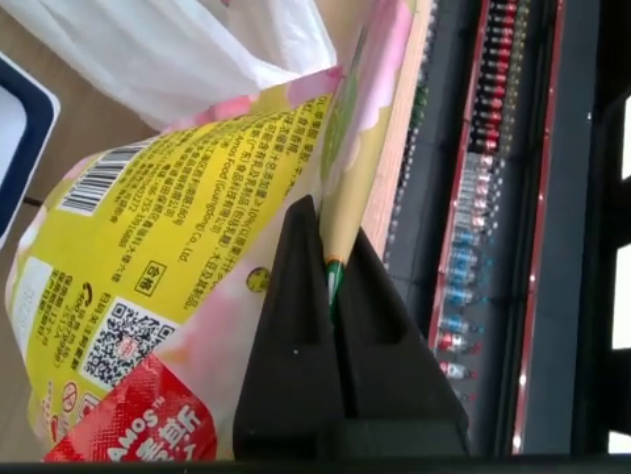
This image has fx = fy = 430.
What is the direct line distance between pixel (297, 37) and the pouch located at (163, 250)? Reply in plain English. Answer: They're about 29.6 centimeters apart.
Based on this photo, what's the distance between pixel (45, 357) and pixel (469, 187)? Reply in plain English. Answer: About 188.9 centimeters apart.
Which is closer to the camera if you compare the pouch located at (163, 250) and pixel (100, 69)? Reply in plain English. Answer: That would be the pouch located at (163, 250).
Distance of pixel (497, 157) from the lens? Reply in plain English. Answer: 187.0 centimeters or so.
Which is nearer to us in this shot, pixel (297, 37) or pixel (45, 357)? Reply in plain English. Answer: Pixel (45, 357).
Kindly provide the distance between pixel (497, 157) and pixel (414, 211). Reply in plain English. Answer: I get 40.3 centimeters.
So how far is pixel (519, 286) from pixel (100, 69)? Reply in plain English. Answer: Best guess: 175.1 centimeters.
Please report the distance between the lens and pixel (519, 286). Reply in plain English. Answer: Pixel (519, 286) sits about 173.1 centimeters away.
